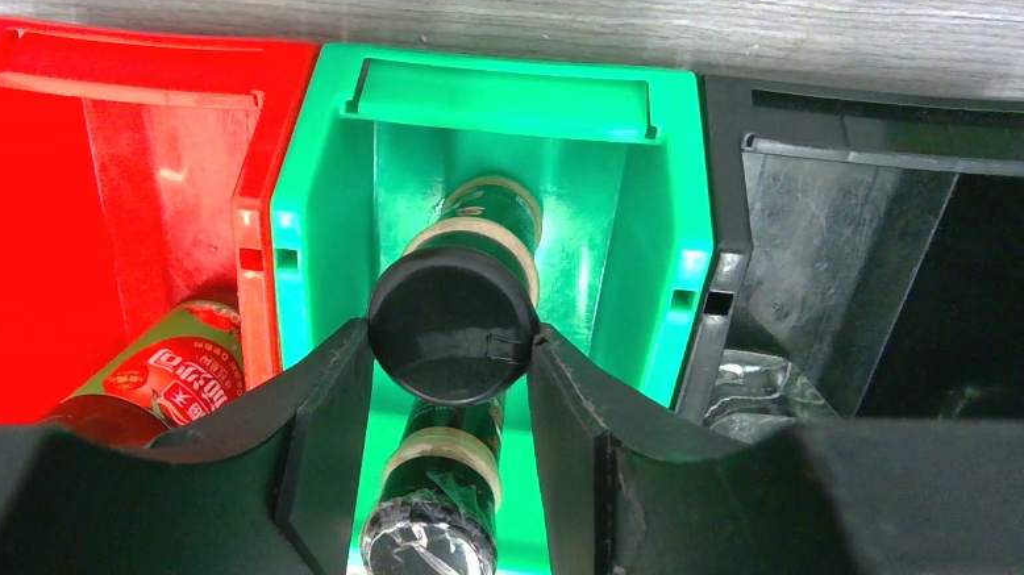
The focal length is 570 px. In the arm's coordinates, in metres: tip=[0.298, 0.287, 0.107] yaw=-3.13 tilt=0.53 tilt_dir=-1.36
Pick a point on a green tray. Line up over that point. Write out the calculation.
Green tray: pixel (417, 120)
Spot straight below the gripper: (447, 335)
Error right in the image: about -0.014 m
Error up in the image: about 0.049 m
Image right, in the arm's axes = (cos(yaw), sin(yaw)) = (cos(-3.13), sin(-3.13)) = (-1.000, -0.012)
Image up, in the arm's axes = (-sin(yaw), cos(yaw)) = (0.012, -1.000)
Move = error right * image right + error up * image up = -0.014 * (-1.000, -0.012) + 0.049 * (0.012, -1.000) = (0.015, -0.049) m
Goal = tip + move = (0.298, 0.287) + (0.015, -0.049) = (0.313, 0.238) m
Length of the move = sqrt(0.015^2 + (-0.049)^2) = 0.051 m
Lined up to begin with (within 0.02 m)? 0.051 >= 0.02, so no
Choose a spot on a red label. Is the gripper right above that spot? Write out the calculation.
Red label: pixel (177, 378)
Spot straight below the gripper: (447, 335)
Error right in the image: about -0.098 m
Error up in the image: about -0.037 m
Image right, in the arm's axes = (cos(yaw), sin(yaw)) = (cos(-3.13), sin(-3.13)) = (-1.000, -0.012)
Image up, in the arm's axes = (-sin(yaw), cos(yaw)) = (0.012, -1.000)
Move = error right * image right + error up * image up = -0.098 * (-1.000, -0.012) + (-0.037) * (0.012, -1.000) = (0.098, 0.038) m
Goal = tip + move = (0.298, 0.287) + (0.098, 0.038) = (0.396, 0.325) m
Length of the move = sqrt(0.098^2 + 0.038^2) = 0.105 m
Lined up (within 0.02 m)? 0.105 >= 0.02, so no
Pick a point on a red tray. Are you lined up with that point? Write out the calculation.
Red tray: pixel (99, 134)
Spot straight below the gripper: (447, 335)
Error right in the image: about -0.157 m
Error up in the image: about 0.039 m
Image right, in the arm's axes = (cos(yaw), sin(yaw)) = (cos(-3.13), sin(-3.13)) = (-1.000, -0.012)
Image up, in the arm's axes = (-sin(yaw), cos(yaw)) = (0.012, -1.000)
Move = error right * image right + error up * image up = -0.157 * (-1.000, -0.012) + 0.039 * (0.012, -1.000) = (0.157, -0.037) m
Goal = tip + move = (0.298, 0.287) + (0.157, -0.037) = (0.455, 0.250) m
Length of the move = sqrt(0.157^2 + (-0.037)^2) = 0.161 m
Lined up (within 0.02 m)? 0.161 >= 0.02, so no
